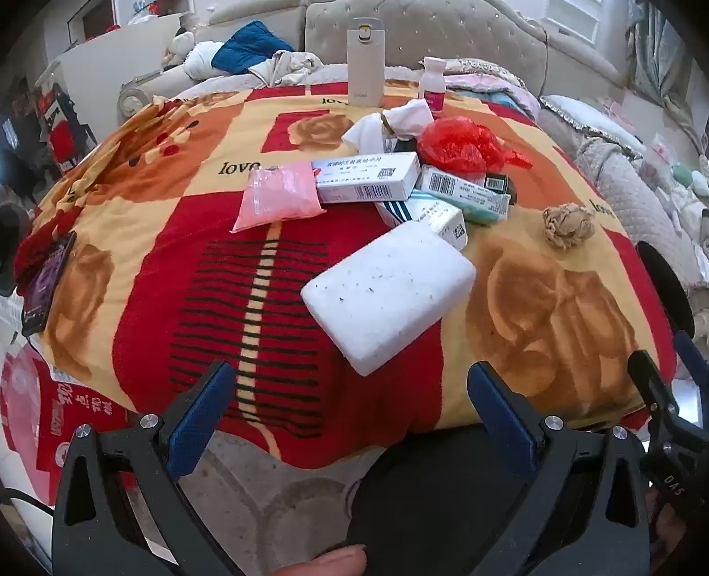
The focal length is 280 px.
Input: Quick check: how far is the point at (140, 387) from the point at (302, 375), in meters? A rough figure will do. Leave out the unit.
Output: 0.13
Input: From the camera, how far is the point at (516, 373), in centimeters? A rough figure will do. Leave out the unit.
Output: 15
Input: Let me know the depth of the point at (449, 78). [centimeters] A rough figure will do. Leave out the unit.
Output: 85
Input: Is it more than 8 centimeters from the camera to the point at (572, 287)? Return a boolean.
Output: true
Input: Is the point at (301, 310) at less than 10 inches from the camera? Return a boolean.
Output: true
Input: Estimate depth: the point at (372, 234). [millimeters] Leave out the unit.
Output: 220
